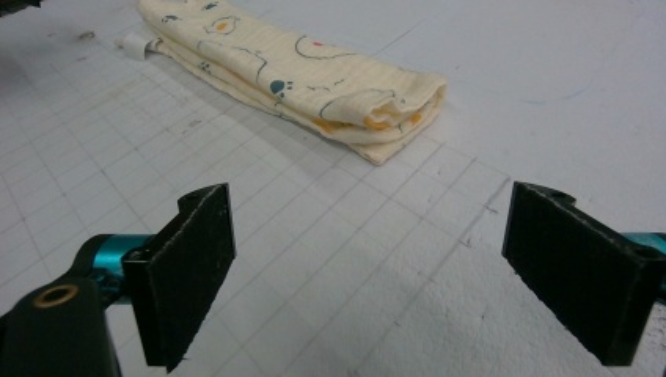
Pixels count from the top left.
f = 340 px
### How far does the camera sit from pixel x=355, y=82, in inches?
8.3 in

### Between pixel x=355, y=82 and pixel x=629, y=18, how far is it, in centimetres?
21.2 cm

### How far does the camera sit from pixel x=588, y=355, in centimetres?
11.8 cm

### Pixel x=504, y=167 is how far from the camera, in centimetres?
17.5 cm

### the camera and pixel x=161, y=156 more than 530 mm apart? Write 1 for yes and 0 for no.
0

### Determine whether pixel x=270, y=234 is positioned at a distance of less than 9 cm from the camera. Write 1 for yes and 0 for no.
0

